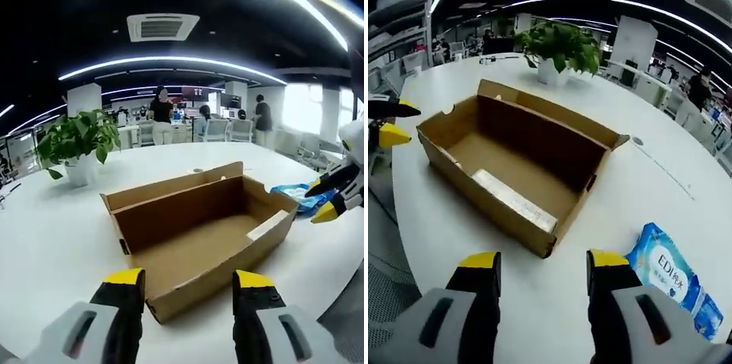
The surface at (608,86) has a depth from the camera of 0.784 metres.
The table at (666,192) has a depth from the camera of 0.319 metres.
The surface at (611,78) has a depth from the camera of 3.302 metres.
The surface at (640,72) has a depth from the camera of 2.376 metres.
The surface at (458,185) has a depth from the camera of 0.225 metres.
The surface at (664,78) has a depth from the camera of 3.212 metres.
